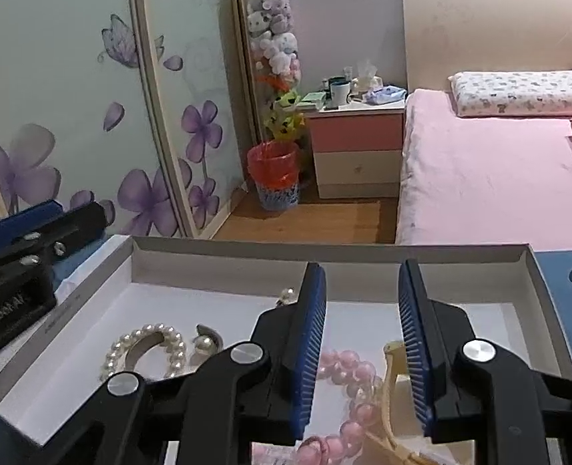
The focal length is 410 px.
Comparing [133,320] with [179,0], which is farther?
[179,0]

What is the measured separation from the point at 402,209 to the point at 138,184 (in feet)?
3.146

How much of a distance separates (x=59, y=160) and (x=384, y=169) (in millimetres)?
1400

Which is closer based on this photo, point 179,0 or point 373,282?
point 373,282

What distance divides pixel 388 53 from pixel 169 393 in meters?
2.142

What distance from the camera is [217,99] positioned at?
193.5 cm

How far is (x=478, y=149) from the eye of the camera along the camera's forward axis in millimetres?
1234

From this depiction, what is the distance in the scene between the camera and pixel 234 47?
2058 mm

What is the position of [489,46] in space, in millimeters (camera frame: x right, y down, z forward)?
(971, -892, 1670)

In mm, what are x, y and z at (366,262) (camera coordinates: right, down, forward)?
(58, 22, 294)

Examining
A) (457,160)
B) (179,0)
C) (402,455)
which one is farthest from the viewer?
(179,0)

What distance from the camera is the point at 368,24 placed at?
188.1 cm

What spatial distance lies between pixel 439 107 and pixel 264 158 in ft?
2.797

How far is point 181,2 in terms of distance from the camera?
1.552m

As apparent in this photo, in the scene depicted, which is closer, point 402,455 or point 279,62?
point 402,455

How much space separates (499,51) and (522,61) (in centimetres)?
12.9

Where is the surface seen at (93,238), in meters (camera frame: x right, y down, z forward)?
(-0.091, 0.006, 0.180)

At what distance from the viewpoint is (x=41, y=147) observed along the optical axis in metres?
1.022

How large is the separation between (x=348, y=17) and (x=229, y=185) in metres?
1.064

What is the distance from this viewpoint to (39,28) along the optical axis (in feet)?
3.051

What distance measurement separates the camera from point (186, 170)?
1.732 m

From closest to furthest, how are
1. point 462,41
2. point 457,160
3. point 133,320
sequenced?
point 133,320, point 457,160, point 462,41

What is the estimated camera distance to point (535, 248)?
761 millimetres
